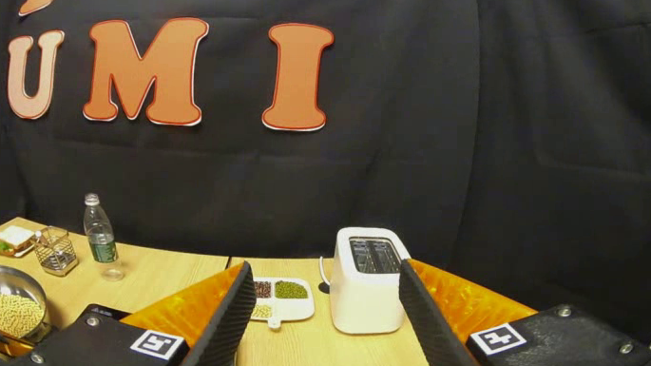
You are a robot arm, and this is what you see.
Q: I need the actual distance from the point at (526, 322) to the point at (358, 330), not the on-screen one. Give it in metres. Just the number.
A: 0.423
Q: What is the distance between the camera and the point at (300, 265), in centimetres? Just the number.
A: 69.6
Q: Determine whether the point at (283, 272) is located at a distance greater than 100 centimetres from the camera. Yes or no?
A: no
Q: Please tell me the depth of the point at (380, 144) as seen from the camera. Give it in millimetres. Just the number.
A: 790
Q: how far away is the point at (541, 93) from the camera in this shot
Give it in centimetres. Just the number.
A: 63.4
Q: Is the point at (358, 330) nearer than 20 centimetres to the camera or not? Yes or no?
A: no
